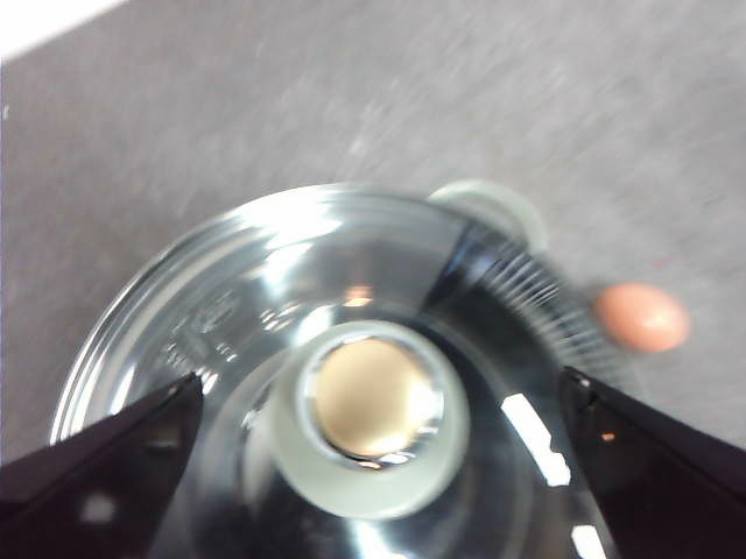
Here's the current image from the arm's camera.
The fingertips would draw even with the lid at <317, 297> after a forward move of 16.1 cm.
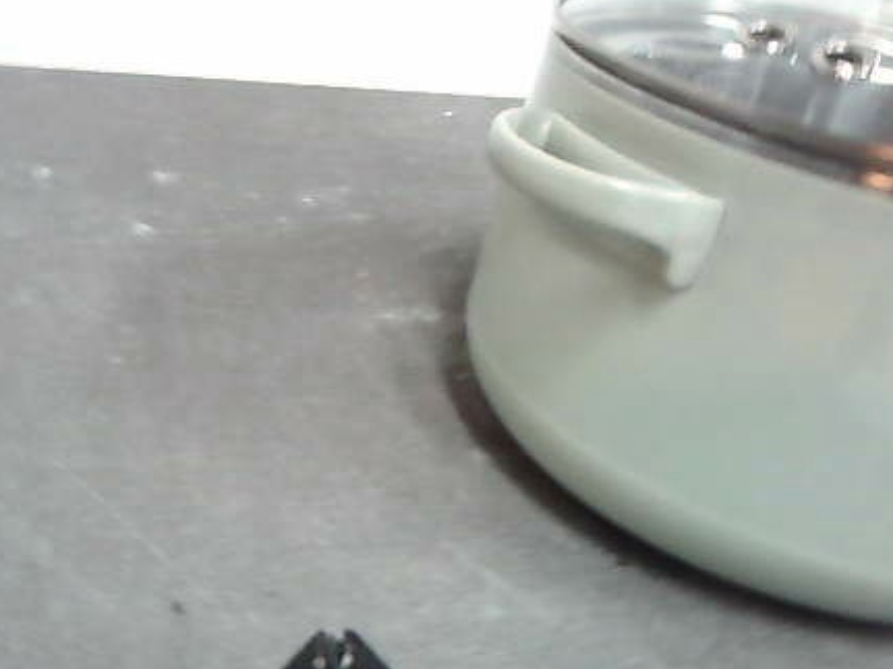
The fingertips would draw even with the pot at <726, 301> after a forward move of 13.1 cm.
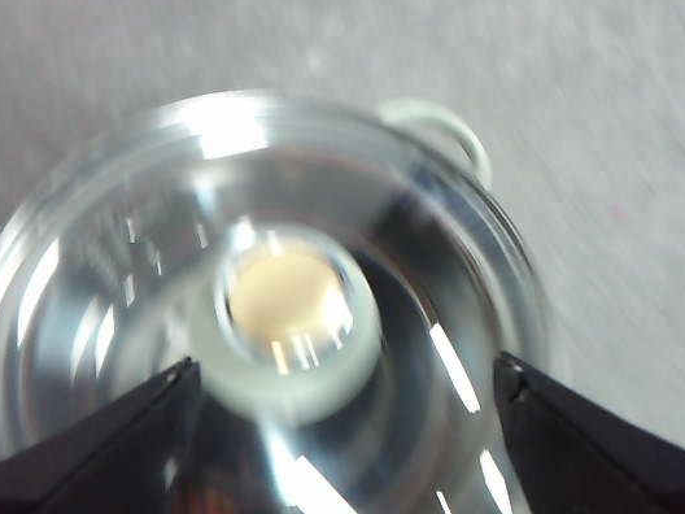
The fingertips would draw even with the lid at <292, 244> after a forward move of 8.0 cm.
